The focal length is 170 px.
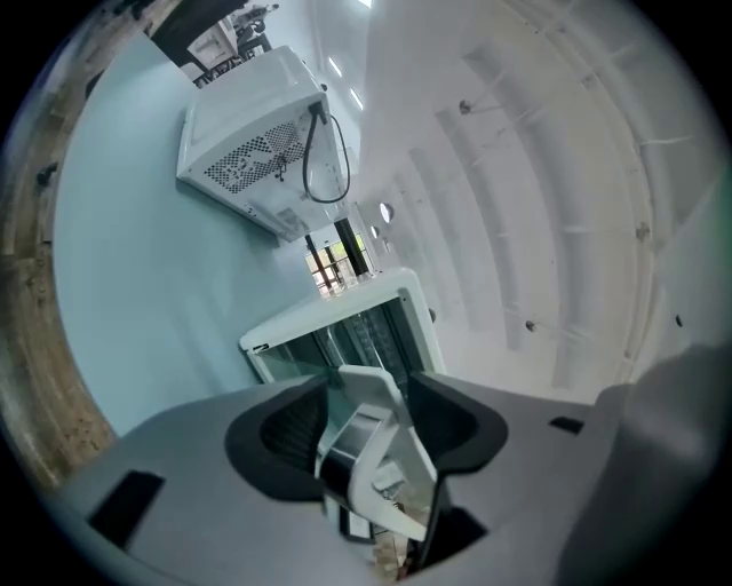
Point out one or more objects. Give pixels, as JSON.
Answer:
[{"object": "door handle", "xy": [364, 446]}]

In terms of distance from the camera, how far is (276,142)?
0.20 metres
